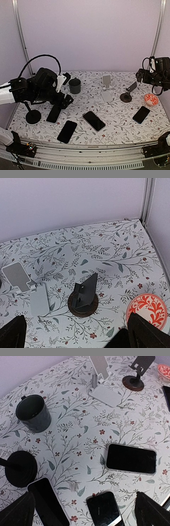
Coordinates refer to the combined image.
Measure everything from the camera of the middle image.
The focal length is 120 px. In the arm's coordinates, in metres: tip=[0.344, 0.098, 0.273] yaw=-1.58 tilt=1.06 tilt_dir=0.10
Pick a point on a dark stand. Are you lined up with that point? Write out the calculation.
Dark stand: at (83, 297)
Spot straight below the gripper: (95, 331)
Offset right in the picture ≈ -0.017 m
Offset up in the picture ≈ 0.076 m
Picture right, in the arm's axes = (cos(yaw), sin(yaw)) = (cos(-1.58), sin(-1.58)) = (-0.009, -1.000)
Picture up, in the arm's axes = (-sin(yaw), cos(yaw)) = (1.000, -0.009)
Move = offset right × picture right + offset up × picture up = -0.017 × (-0.009, -1.000) + 0.076 × (1.000, -0.009) = (0.076, 0.016) m
Goal = tip + move = (0.344, 0.098) + (0.076, 0.016) = (0.420, 0.114) m
Distance to move = √(0.076² + 0.016²) = 0.078 m
Lined up (within 0.02 m)? 0.078 ≥ 0.02, so no
